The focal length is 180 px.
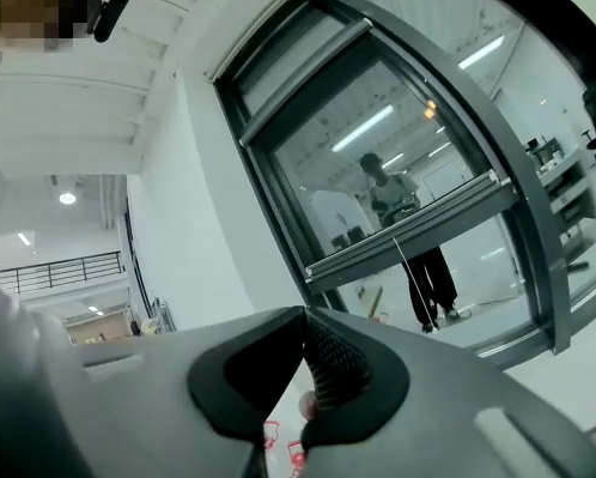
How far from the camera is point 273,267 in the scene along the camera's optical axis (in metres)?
0.703

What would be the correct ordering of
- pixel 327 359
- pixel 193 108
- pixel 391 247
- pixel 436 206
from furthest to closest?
pixel 193 108
pixel 391 247
pixel 436 206
pixel 327 359

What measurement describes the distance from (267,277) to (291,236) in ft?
0.656

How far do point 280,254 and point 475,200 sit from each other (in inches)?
28.28

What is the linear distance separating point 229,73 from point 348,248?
1323 mm

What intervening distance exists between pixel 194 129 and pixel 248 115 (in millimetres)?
407

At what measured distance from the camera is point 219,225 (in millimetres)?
610

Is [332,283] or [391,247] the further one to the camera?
[332,283]

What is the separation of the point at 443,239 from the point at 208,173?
2.842 feet

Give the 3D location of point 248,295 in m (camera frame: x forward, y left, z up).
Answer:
(0.584, 0.165, -0.188)

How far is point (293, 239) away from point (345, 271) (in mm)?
252

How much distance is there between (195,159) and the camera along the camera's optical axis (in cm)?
66.0

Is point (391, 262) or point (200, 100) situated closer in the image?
point (391, 262)

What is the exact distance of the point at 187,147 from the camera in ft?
2.283

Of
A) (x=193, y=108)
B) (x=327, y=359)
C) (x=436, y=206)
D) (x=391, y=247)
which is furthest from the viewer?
(x=193, y=108)

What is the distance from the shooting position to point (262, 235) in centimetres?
73.1

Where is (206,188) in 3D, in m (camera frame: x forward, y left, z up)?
(0.633, 0.351, 0.186)

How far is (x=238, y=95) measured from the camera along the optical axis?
0.948m

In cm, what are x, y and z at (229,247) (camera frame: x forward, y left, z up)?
(60.1, 23.5, -3.1)

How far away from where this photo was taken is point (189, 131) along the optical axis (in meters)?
0.665

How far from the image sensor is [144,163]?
4.101 ft

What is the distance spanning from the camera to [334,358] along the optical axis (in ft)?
0.263

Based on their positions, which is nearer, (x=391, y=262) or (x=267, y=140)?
(x=391, y=262)
